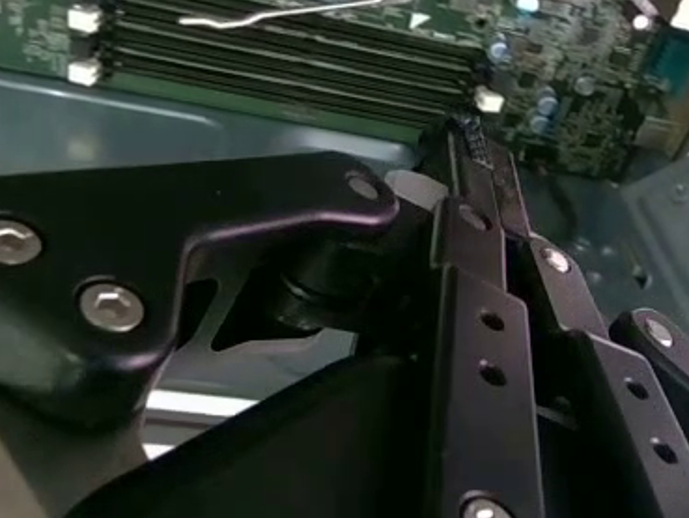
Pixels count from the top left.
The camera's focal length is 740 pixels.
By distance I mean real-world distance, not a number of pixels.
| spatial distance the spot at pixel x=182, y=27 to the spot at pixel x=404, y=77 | 8.5 cm |
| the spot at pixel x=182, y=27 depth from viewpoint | 27.2 cm |
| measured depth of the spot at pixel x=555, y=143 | 30.8 cm |
